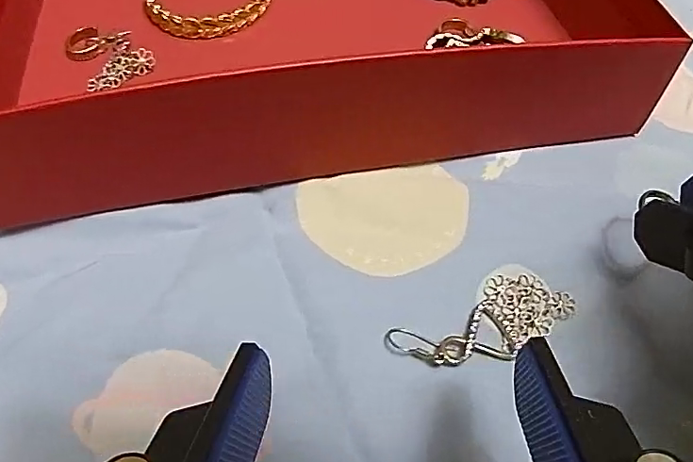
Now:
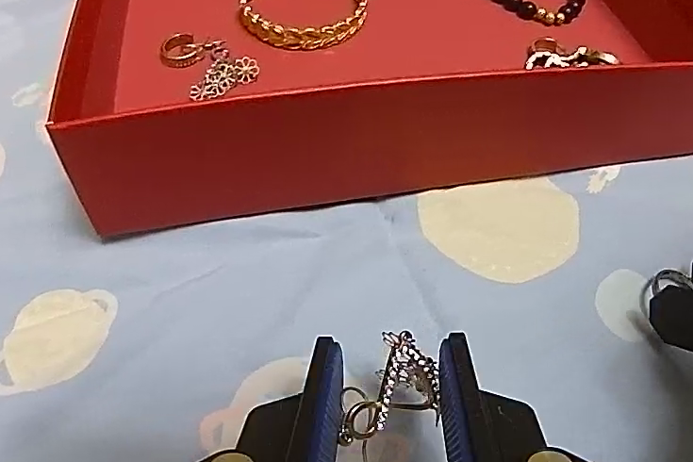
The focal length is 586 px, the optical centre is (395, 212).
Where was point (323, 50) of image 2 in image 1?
[222, 38]
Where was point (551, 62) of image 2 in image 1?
[451, 43]
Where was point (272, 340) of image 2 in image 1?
[145, 330]
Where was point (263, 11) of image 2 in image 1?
[165, 1]
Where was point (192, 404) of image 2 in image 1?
[69, 392]
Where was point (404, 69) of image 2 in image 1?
[301, 55]
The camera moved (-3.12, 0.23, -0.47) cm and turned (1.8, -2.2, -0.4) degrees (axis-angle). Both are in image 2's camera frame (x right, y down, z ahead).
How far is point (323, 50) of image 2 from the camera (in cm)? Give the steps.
Match in image 1: (222, 38)
Lens distortion: too large to triangulate
Depth by eye ≈ 23.0 cm
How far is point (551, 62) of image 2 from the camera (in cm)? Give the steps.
Match in image 1: (451, 43)
Lens distortion: too large to triangulate
Depth by eye ≈ 22.0 cm
